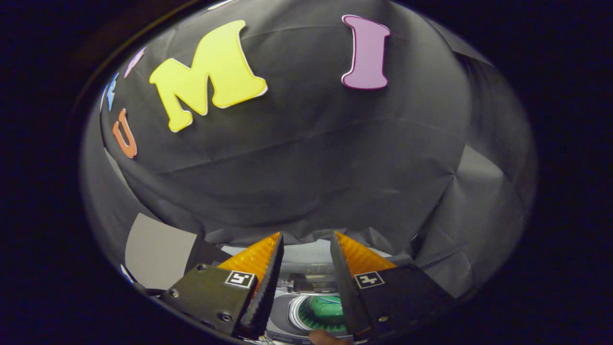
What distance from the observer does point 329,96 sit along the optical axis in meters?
0.343

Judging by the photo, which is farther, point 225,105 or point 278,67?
point 225,105

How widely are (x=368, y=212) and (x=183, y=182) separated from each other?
3.206 feet

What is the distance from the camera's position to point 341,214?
2.921ft

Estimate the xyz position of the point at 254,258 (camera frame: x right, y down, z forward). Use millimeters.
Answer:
(-42, 71, 93)

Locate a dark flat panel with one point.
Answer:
[311,285]

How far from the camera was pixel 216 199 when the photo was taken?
64.2cm

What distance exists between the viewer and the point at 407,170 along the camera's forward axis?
514mm

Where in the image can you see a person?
(323,338)

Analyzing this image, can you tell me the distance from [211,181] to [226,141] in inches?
10.04

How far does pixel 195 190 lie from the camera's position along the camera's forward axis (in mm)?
581

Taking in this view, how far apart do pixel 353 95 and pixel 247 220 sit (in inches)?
36.45

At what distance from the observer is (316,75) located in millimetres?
290

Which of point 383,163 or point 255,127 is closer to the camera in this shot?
point 255,127

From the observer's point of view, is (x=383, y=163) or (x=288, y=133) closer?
(x=288, y=133)

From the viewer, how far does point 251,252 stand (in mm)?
100

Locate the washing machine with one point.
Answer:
(292, 311)

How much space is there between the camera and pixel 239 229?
0.955m

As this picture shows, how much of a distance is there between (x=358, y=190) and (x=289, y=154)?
1.297ft

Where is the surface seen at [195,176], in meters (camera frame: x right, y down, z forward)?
(-0.486, 0.008, 0.513)
